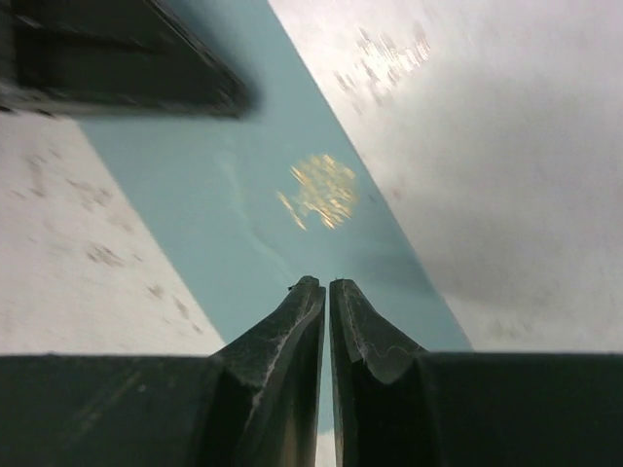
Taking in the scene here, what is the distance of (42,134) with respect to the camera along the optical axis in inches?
8.61

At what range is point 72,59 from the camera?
14.8 cm

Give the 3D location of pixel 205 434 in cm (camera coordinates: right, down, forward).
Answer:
(-0.8, 1.4, 3.0)

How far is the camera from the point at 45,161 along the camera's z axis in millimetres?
223

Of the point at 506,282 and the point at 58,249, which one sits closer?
the point at 506,282

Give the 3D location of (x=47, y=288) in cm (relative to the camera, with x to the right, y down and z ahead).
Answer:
(-15.1, 3.1, 24.8)

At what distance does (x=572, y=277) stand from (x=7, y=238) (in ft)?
0.955

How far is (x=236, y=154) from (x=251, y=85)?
0.031 meters

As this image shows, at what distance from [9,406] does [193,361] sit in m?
0.013

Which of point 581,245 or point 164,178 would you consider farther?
point 164,178

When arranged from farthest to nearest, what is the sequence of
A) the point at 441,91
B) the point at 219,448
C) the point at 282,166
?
the point at 282,166
the point at 441,91
the point at 219,448

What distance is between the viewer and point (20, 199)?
23.4 centimetres

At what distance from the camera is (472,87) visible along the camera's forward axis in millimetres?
161

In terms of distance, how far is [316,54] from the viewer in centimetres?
17.3

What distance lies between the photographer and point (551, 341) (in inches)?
7.13

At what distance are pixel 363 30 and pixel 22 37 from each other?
117 millimetres

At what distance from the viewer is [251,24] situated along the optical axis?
0.176 metres

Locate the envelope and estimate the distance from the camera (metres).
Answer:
(236, 214), 0.203 metres
